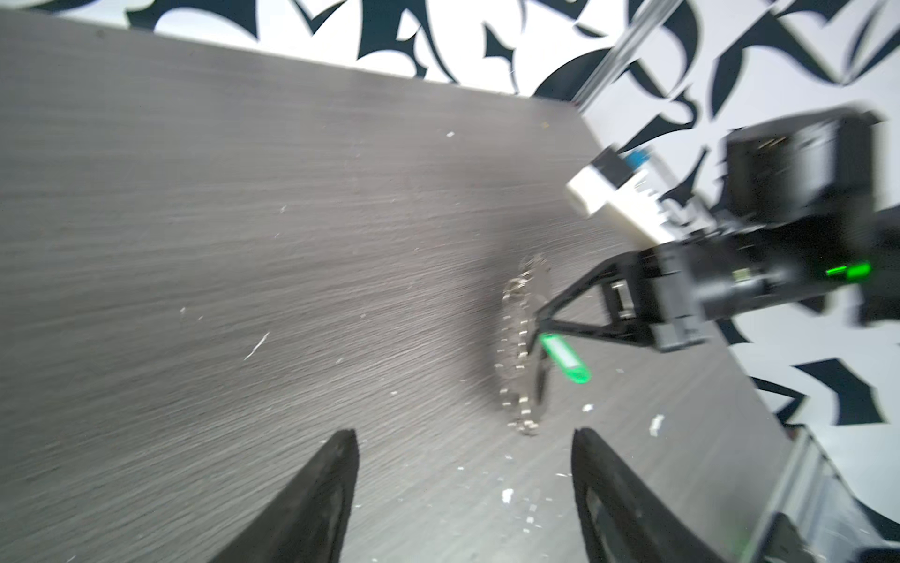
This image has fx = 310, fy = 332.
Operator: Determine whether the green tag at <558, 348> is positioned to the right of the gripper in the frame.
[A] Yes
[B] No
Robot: [A] Yes
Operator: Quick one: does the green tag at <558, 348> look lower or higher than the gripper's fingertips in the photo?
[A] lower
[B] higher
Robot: [B] higher
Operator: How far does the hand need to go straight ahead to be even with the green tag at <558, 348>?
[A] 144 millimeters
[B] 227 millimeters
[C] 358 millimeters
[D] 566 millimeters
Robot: [A] 144 millimeters
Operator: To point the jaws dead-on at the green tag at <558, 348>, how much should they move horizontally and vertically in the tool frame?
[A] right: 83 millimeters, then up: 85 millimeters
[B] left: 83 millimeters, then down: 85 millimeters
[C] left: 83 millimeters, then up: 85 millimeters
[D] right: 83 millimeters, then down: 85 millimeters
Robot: [D] right: 83 millimeters, then down: 85 millimeters
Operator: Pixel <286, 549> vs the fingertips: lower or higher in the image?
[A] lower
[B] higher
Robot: [A] lower
